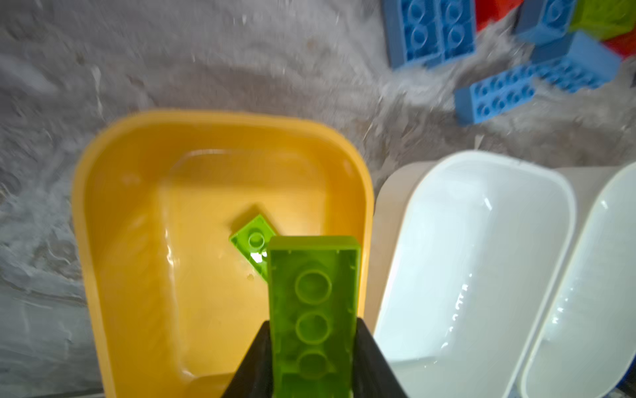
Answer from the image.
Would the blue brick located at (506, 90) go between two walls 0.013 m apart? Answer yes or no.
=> no
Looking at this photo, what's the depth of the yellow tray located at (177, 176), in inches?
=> I'd say 6.8 in.
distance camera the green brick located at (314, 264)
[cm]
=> Its depth is about 7.5 cm.
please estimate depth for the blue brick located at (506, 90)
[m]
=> The blue brick located at (506, 90) sits about 0.198 m away.
